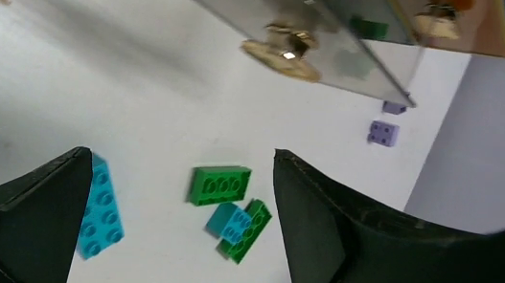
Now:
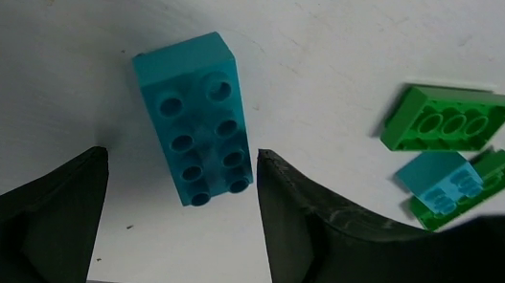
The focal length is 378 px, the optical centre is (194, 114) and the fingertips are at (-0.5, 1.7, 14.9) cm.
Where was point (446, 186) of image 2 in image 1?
[232, 225]
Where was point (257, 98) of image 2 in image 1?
[119, 187]
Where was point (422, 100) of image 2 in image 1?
[203, 175]
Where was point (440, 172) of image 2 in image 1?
[227, 216]
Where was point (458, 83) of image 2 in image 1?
[221, 164]
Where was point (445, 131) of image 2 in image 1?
[221, 191]
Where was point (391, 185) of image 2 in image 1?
[206, 234]
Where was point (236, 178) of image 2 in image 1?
[115, 232]
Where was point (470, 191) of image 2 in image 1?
[246, 224]
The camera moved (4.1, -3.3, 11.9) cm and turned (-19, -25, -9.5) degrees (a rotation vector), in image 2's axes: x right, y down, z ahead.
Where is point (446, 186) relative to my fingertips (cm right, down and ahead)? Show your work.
In image 1: (232, 225)
Lens distortion: small
With the camera's turn undone = (232, 225) rotated by (19, 25, 9.5) degrees = (402, 122)
Shift in y = 122 − 186 = -64 px
Pixels from centre = 122 − 114 = 8 px
Depth = (focal length × move down − pixels from centre × move ahead) ÷ shift = (378 × (-3.3) − 8 × 11.9) ÷ (-64) = (-1247.4 − 95.2) ÷ (-64) = -1342.6 ÷ (-64) = 21.0 cm
Right of the camera ≈ 14.2 cm
Down from the camera ≈ 4.1 cm
Offset = (right, down, depth) − fingertips = (14.2, 4.1, 21.0) − (-0.5, 1.7, 14.9) = (14.7, 2.4, 6.1) cm
Would closing now pinch that exact spot? no
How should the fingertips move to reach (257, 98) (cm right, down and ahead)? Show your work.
In image 1: (119, 187)
Lens distortion: small
With the camera's turn undone = (119, 187) rotated by (19, 25, 9.5) degrees = (287, 60)
Shift in y = 60 − 98 = -38 px
Pixels from centre = 60 − 114 = -54 px
Depth = (focal length × move down − pixels from centre × move ahead) ÷ shift = (378 × (-3.3) − (-54) × 11.9) ÷ (-38) = (-1247.4 − (-642.6)) ÷ (-38) = -604.8 ÷ (-38) = 15.9 cm
Right of the camera = (x − centre x) × depth ÷ focal length = (257 − 194) × 15.9 ÷ 378 = 2.6 cm
Down from the camera = (y − centre y) × depth ÷ focal length = (98 − 114) × 15.9 ÷ 378 = -0.7 cm
Offset = (right, down, depth) − fingertips = (2.6, -0.7, 15.9) − (-0.5, 1.7, 14.9) = (3.1, -2.4, 1.0) cm
Would closing now pinch that exact spot? no
